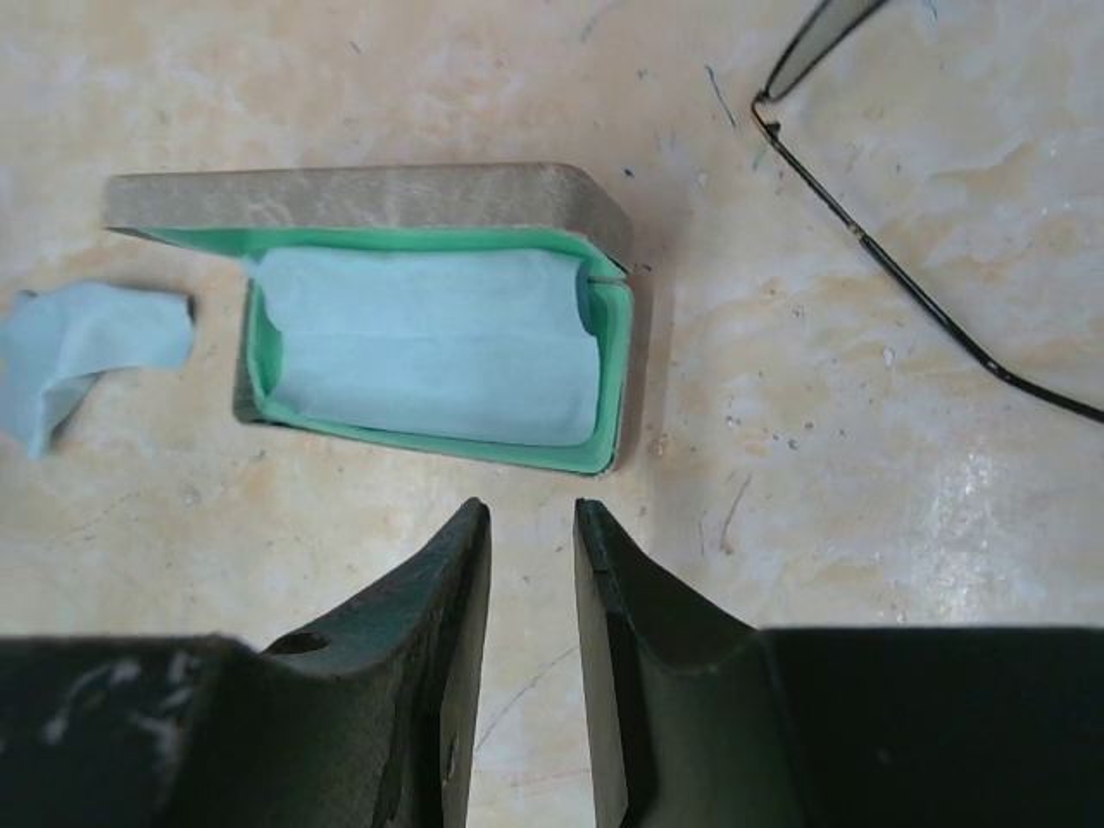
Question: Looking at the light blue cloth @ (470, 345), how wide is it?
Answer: roughly 6.8 centimeters

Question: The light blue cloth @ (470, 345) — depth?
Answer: roughly 25.1 centimeters

